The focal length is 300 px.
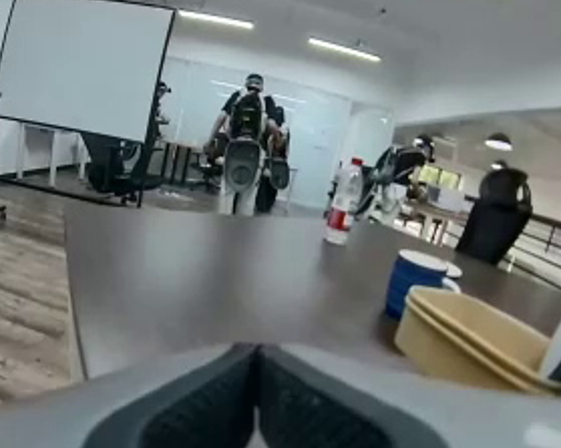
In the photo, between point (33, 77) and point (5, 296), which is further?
point (33, 77)

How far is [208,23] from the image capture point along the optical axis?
4.74 meters

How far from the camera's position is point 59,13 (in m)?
1.44

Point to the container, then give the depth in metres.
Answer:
(477,340), 0.202 metres

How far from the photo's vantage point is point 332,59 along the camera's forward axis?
5.22m

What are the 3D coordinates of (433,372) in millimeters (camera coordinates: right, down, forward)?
(127, 125, 231)

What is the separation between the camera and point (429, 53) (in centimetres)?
483.3

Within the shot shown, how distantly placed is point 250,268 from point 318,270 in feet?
0.46

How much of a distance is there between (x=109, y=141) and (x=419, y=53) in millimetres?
5776

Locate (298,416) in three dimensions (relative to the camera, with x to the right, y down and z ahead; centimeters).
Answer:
(0.6, 5.8, 8.5)

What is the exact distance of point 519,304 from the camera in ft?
2.02

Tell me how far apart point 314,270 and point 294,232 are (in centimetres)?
25.0

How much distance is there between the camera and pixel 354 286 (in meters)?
0.54

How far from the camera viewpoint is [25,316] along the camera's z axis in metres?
1.12

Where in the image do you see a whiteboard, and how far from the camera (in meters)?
[83, 93], 1.633 meters

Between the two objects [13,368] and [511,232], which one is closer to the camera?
[13,368]

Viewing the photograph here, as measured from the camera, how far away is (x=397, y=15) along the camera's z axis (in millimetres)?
4242

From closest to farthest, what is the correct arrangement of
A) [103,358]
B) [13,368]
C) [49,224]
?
[103,358] → [13,368] → [49,224]

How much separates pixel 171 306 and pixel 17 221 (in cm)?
262.3
